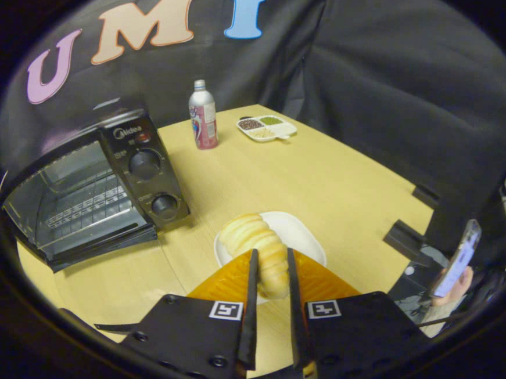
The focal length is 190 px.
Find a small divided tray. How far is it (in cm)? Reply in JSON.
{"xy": [266, 127], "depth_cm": 54.6}
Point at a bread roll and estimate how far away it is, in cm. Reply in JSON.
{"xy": [259, 248], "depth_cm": 14.4}
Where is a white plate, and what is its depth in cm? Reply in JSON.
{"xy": [298, 234], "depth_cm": 27.2}
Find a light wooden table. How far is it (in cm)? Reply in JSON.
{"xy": [304, 175], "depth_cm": 39.3}
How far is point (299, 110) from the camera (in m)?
0.881
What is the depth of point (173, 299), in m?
0.061
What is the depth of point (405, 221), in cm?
28.9
